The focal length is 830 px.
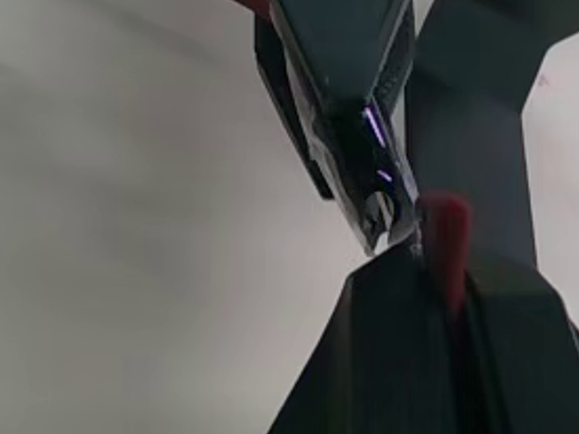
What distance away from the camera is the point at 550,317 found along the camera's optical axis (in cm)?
7.0

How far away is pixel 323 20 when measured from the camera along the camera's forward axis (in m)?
0.10

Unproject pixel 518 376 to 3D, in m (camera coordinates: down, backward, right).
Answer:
(0.013, -0.066, 0.018)

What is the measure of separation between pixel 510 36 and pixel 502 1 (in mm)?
14

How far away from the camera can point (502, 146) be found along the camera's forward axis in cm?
27.3

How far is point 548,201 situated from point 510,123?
0.102 feet

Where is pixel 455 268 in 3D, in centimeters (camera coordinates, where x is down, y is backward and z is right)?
(0.5, -7.6, 1.6)

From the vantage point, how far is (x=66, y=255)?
0.18 m

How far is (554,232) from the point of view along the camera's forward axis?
28.2cm

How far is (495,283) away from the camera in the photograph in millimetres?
75

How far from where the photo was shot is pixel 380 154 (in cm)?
9.6

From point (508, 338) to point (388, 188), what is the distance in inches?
1.24

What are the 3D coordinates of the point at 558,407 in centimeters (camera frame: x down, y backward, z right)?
(1.5, -6.3, 2.1)

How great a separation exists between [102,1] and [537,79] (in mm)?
173

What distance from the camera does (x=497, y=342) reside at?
69 mm

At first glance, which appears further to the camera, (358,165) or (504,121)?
(504,121)

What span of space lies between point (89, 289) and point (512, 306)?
4.91 inches

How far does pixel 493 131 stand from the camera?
27.3cm

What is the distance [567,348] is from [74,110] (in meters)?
0.15
